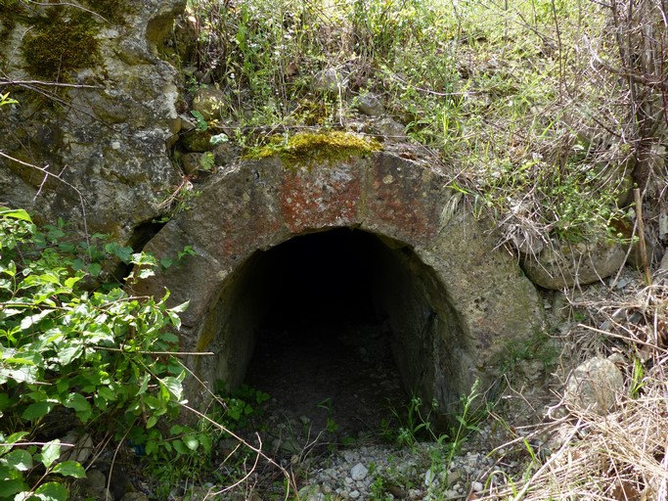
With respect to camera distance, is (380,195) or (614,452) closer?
(614,452)

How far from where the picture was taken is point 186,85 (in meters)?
2.90

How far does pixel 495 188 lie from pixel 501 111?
533 millimetres

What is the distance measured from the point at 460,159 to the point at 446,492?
163 cm

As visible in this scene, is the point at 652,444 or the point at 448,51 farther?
the point at 448,51

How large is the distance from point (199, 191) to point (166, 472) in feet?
4.42

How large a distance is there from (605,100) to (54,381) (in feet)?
9.80

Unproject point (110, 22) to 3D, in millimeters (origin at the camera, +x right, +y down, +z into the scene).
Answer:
(-1040, -1056, 2576)

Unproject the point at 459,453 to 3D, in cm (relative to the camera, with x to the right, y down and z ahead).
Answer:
(64, 104, 284)

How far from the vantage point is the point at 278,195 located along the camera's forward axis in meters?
2.71

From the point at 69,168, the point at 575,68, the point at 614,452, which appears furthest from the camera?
the point at 575,68

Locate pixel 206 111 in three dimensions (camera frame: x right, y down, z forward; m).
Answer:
(-0.65, -0.72, 2.85)

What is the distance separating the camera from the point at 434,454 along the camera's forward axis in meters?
2.73

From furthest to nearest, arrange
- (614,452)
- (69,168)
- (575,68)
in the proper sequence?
(575,68) → (69,168) → (614,452)

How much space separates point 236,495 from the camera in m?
2.73

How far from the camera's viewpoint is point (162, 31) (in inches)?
107

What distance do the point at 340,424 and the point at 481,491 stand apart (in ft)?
5.26

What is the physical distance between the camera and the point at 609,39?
10.0ft

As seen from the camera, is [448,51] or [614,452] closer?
[614,452]

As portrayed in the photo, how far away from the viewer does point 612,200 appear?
2887 mm

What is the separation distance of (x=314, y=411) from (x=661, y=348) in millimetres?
2340

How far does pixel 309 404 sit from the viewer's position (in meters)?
4.12

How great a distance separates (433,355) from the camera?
3.58 m
